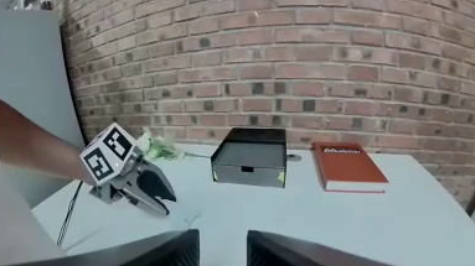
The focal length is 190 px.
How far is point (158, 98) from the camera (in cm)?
77.5
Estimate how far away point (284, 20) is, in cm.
52.9
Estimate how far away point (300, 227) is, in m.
0.355
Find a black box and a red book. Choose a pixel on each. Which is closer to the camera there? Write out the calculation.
Black box: at (252, 156), depth: about 53.3 cm
Red book: at (345, 166), depth: about 48.4 cm
Compare the depths: 48.4 < 53.3
Answer: red book
